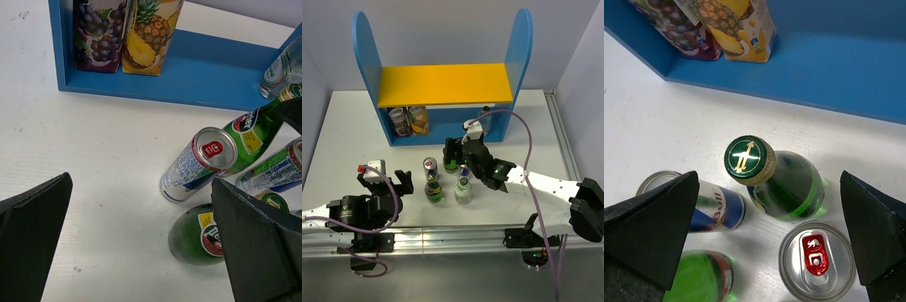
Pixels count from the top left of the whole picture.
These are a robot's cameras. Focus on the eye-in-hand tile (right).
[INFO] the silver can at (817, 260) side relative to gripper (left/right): Right
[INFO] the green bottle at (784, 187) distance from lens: 18 cm
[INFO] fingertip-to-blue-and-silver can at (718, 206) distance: 12 cm
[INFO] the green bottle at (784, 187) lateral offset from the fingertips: Right 1 cm
